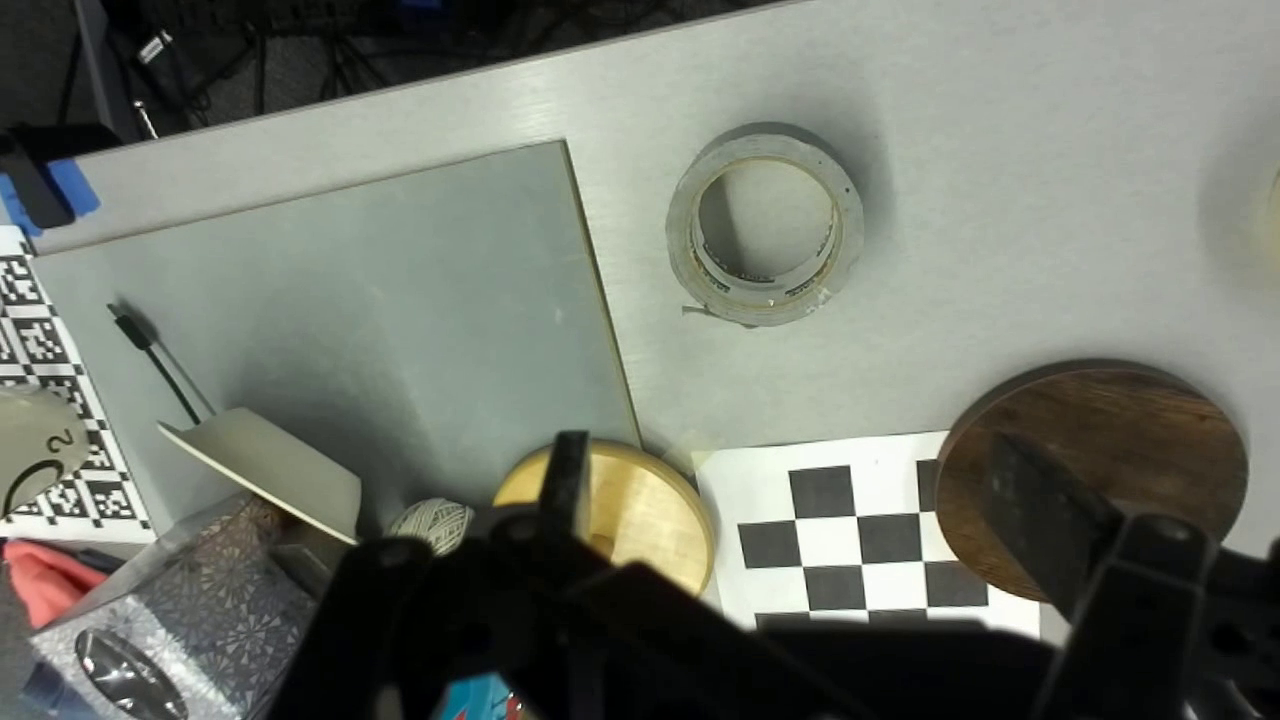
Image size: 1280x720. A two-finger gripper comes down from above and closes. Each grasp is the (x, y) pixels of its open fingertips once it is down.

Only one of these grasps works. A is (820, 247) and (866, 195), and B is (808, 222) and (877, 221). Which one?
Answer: B

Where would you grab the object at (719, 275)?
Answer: [[809, 224], [877, 228]]

